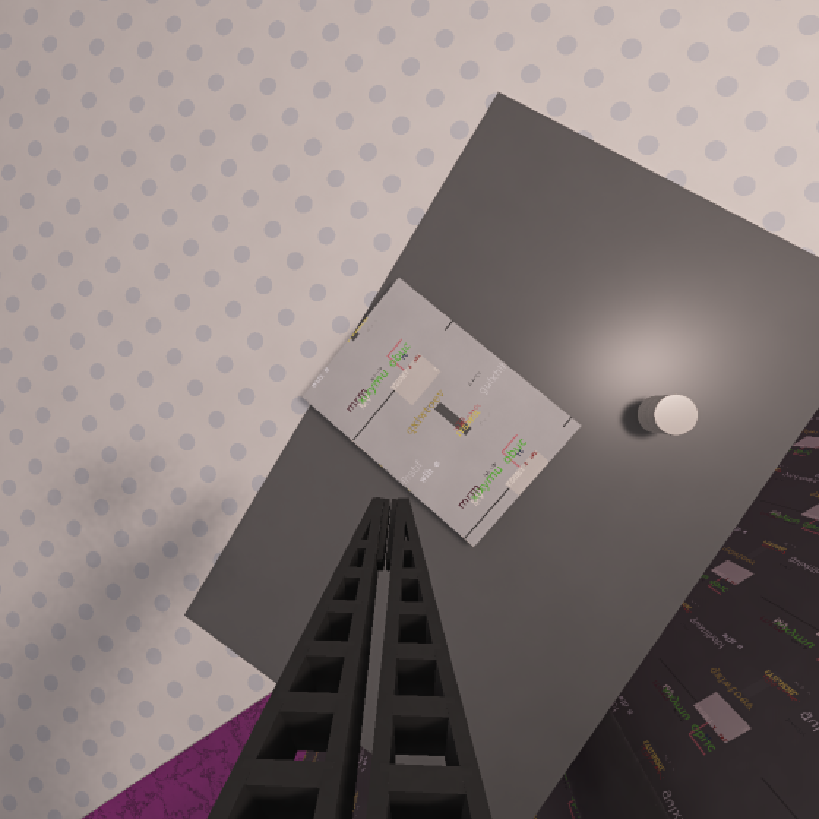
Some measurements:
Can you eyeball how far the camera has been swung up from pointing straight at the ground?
6 degrees
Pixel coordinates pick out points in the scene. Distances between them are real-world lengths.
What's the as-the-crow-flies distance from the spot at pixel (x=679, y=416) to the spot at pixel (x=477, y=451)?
19cm
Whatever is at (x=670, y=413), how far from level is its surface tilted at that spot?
0 degrees
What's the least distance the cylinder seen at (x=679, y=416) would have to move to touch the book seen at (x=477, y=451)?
6cm
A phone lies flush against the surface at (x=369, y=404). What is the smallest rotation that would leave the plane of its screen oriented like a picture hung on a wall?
90 degrees
